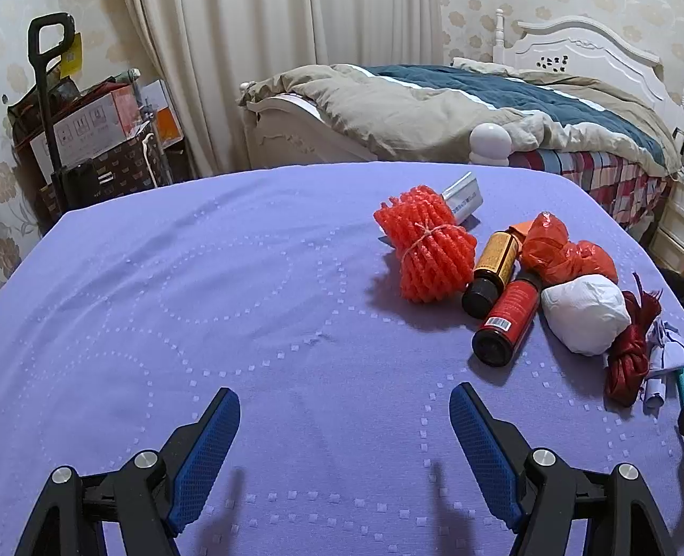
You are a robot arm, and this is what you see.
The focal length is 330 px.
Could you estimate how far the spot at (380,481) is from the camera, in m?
I'd estimate 0.114 m.
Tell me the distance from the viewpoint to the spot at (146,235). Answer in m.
Its depth is about 0.294 m.
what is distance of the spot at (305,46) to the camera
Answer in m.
Roughly 1.574 m.
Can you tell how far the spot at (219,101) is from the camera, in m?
1.583 m from the camera.
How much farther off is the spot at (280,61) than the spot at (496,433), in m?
The spot at (280,61) is farther by 1.522 m.
